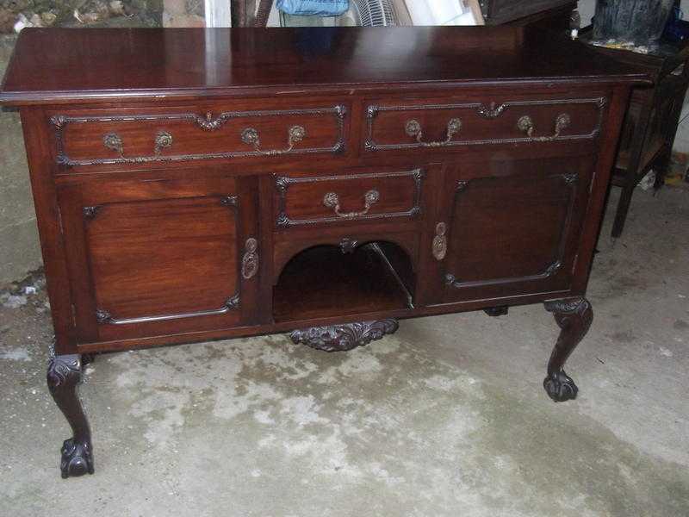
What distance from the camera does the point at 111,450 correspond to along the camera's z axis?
2.05 meters

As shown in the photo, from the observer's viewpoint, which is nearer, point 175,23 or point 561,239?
point 561,239

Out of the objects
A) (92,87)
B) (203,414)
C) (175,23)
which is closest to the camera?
(92,87)

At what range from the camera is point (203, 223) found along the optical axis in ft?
5.74

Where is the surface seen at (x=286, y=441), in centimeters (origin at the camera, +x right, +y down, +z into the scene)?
(-16, 52, 212)

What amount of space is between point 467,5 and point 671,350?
4.53 feet

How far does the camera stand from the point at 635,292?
292cm

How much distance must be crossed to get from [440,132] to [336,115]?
266 mm

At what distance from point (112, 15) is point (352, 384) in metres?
1.56

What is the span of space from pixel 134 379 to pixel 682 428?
5.47ft

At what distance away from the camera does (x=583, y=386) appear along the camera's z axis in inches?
94.9

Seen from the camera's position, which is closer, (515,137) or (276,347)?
(515,137)

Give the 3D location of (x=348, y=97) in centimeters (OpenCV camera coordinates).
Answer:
(1, -36, 168)

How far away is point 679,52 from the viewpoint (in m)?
3.07

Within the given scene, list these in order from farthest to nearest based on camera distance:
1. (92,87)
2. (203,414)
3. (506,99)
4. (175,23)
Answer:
(175,23)
(203,414)
(506,99)
(92,87)

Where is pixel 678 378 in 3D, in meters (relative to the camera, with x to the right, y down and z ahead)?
(1.10, 0.39, 2.46)

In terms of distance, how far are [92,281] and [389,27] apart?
1145 millimetres

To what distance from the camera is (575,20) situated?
10.4ft

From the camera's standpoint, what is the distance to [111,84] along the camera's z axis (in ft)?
5.08

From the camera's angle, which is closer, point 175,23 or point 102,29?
point 102,29

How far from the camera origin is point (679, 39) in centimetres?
322

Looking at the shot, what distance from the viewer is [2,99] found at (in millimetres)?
1447

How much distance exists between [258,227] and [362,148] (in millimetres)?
309
